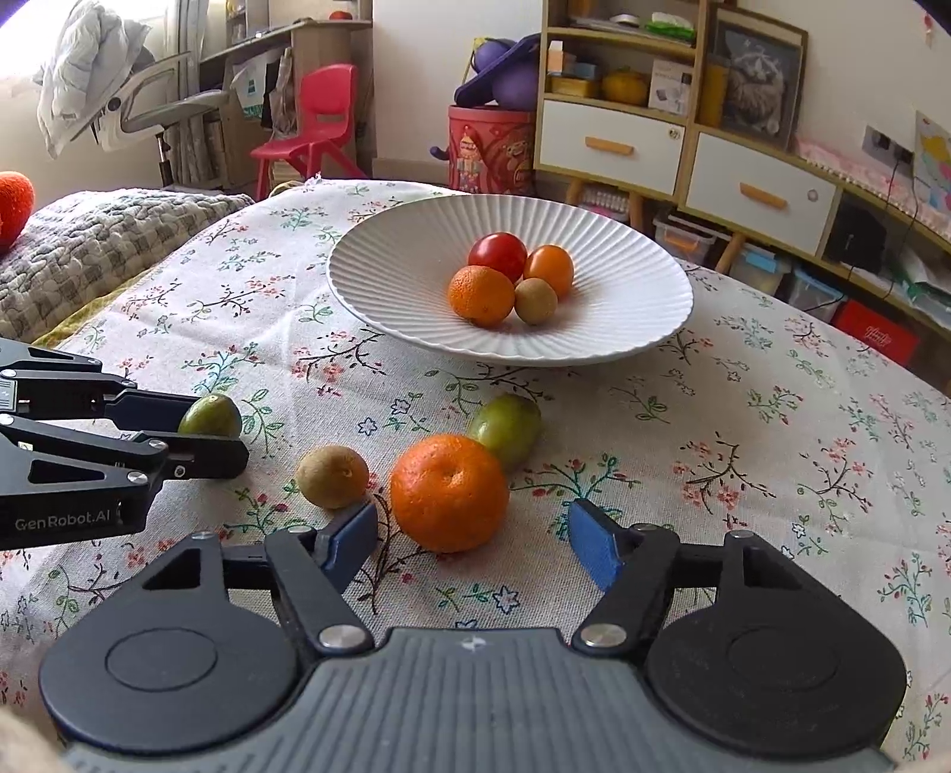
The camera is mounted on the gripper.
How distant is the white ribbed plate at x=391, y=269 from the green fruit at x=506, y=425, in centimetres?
Looks like 13.5 centimetres.

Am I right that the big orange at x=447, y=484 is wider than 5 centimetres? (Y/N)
N

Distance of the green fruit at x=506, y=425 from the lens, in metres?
0.171 metres.

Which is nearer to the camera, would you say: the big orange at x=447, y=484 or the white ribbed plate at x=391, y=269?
That would be the big orange.

